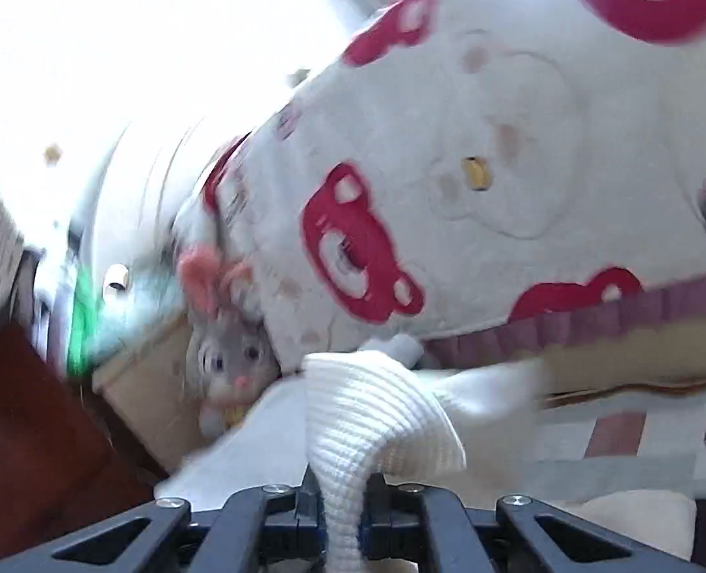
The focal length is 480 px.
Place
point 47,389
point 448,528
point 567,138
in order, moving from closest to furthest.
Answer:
point 448,528
point 567,138
point 47,389

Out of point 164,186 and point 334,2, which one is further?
point 334,2

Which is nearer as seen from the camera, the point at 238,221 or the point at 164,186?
the point at 238,221

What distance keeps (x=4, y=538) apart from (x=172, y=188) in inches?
43.36

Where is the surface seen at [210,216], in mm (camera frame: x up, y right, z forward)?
(151, -294, 980)

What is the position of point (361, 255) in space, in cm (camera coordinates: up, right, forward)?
(4.7, 1.2, 73.7)

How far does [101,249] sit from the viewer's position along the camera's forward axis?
1.240 m

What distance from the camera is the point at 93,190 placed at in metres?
1.283

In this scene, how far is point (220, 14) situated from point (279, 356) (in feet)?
5.330

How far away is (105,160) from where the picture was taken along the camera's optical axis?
1.324 meters

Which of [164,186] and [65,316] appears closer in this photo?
[65,316]

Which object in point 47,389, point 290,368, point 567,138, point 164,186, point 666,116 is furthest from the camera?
point 164,186

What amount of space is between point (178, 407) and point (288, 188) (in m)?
0.554

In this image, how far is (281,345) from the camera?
879 millimetres

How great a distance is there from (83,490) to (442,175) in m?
0.715

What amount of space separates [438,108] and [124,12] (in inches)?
63.05

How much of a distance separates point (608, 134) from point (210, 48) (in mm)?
1669

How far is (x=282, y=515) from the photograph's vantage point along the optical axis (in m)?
0.093

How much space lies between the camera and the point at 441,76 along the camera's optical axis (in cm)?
53.4

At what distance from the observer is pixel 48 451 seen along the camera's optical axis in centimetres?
63.0

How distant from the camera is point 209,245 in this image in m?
0.971

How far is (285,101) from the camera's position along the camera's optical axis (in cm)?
77.9

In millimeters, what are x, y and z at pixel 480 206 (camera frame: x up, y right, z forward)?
(100, 154, 575)
